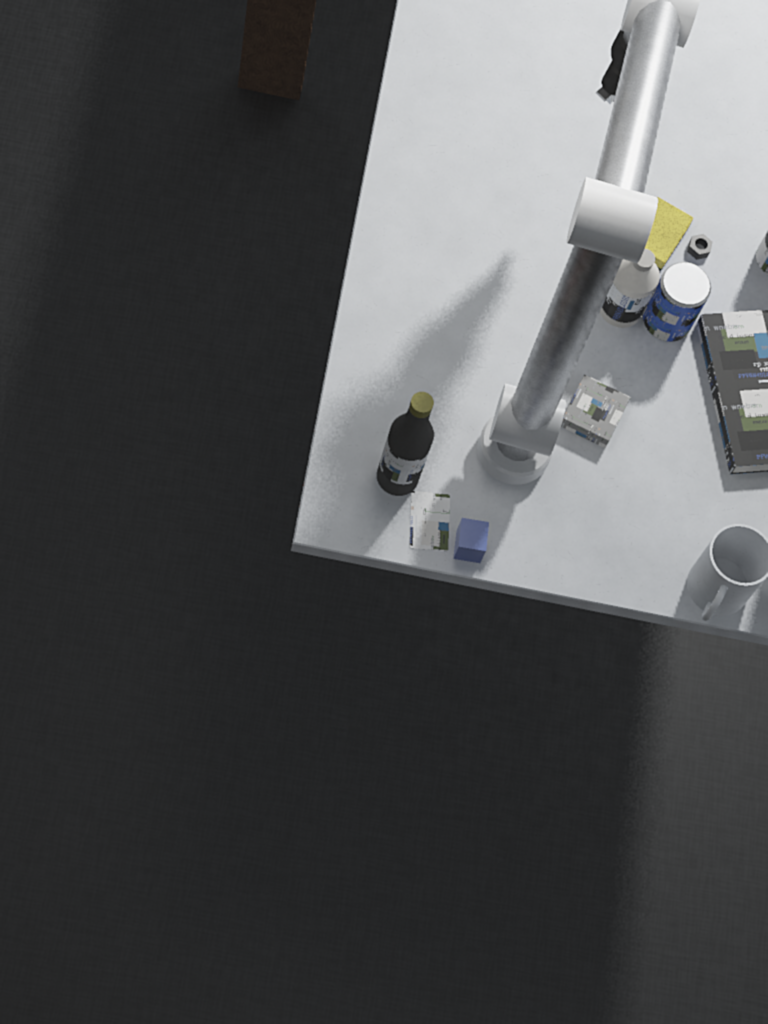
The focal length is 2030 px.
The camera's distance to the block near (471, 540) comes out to 2.7 m.
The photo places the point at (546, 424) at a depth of 2.7 m.
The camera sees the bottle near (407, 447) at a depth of 2.7 m.
